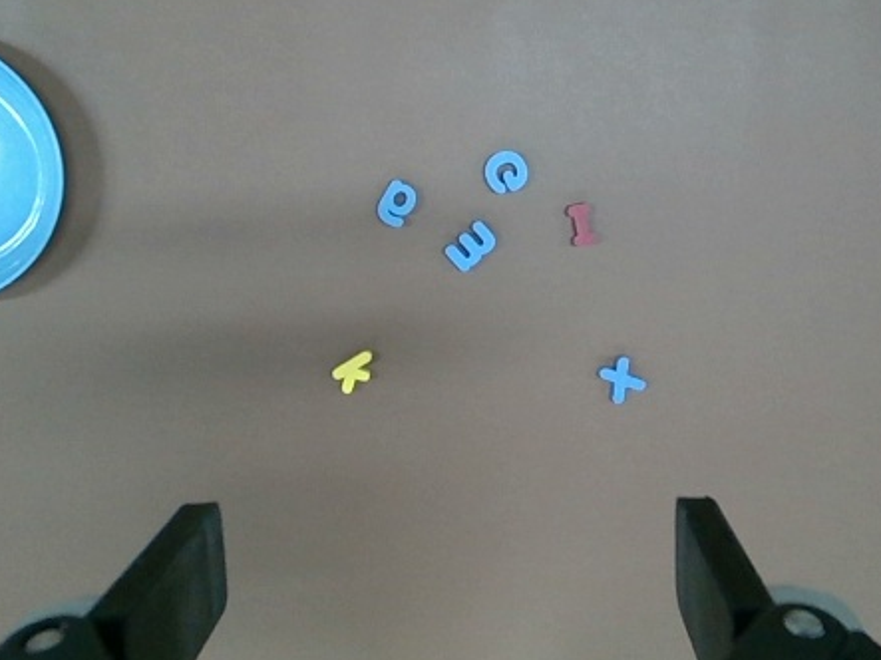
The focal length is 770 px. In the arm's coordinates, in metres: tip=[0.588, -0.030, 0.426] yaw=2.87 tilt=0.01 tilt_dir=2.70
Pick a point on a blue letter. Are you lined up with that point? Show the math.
Blue letter: pixel (468, 249)
Spot straight below the gripper: (475, 245)
Error right in the picture ~ -0.005 m
Error up in the picture ~ -0.004 m
Picture right, in the arm's axes = (cos(yaw), sin(yaw)) = (cos(2.87), sin(2.87)) = (-0.963, 0.268)
Picture up, in the arm's axes = (-sin(yaw), cos(yaw)) = (-0.268, -0.963)
Move = error right * picture right + error up * picture up = -0.005 * (-0.963, 0.268) + (-0.004) * (-0.268, -0.963) = (0.006, 0.003) m
New position = tip + move = (0.588, -0.030) + (0.006, 0.003) = (0.594, -0.027) m
Distance to move = sqrt(0.006**2 + 0.003**2) = 0.007 m
Lined up (within 0.02 m)? 0.007 < 0.02, so yes
